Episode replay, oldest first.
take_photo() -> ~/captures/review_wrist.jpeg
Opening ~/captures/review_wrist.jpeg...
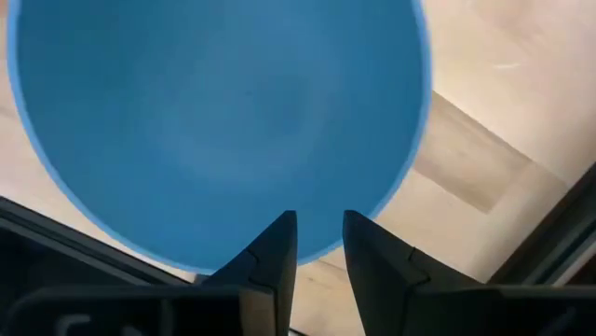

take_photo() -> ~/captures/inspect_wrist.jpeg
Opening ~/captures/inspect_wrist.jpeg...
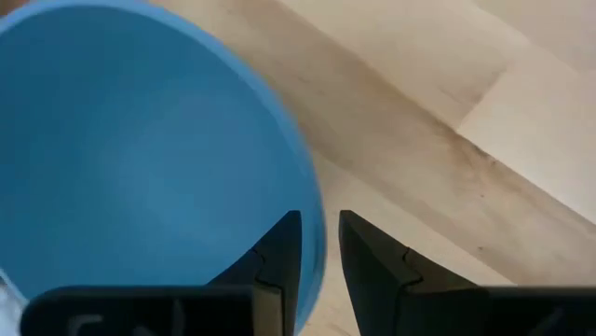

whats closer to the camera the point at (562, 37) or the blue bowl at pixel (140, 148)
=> The nearer one is the point at (562, 37).
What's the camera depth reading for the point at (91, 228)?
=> 6 inches from the camera.
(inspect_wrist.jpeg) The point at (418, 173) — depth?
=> It's roughly 6 inches from the lens.
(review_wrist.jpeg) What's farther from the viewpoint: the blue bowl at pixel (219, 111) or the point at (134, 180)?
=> The more distant is the blue bowl at pixel (219, 111).
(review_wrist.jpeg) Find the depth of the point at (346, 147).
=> It's about 6 inches away.
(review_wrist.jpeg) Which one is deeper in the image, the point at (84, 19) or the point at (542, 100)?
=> The point at (542, 100) is the more distant one.
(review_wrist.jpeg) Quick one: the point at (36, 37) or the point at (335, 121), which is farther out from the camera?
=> The more distant is the point at (335, 121).
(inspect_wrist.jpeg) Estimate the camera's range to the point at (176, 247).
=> Depth: 7 inches.
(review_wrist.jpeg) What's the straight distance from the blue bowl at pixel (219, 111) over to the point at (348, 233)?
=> About 4 inches.
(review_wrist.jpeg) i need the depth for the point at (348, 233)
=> Roughly 4 inches from the viewpoint.
